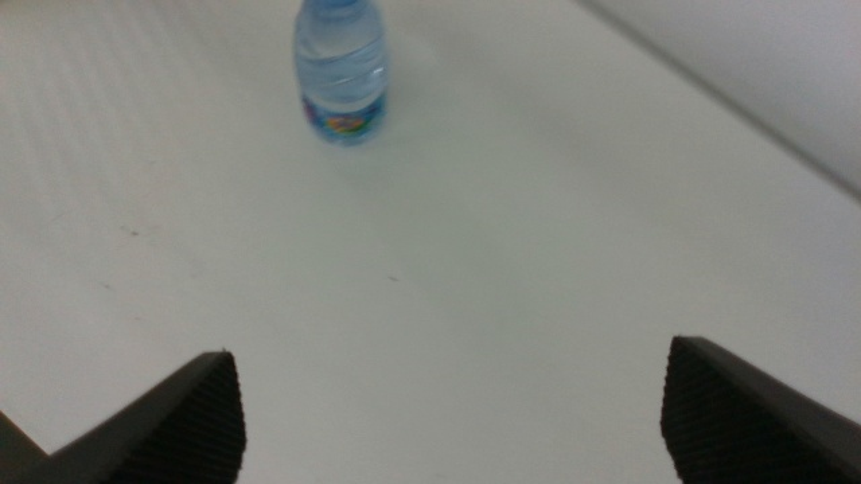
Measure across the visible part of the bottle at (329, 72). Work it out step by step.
True size ≈ 6.6 cm
Edges: (296, 72), (388, 72)
Size in pixels = 388 - 296 = 92 px
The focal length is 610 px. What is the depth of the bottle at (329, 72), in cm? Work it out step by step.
Distance from the camera = focal length · true size / size in pixels = 610 · 6.6 / 92 = 43.8 cm
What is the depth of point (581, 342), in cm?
44.9
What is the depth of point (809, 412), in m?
0.088
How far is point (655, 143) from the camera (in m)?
0.511
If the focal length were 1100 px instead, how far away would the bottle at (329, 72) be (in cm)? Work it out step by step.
Distance from the camera = focal length · true size / size in pixels = 1100 · 6.6 / 92 = 78.9 cm
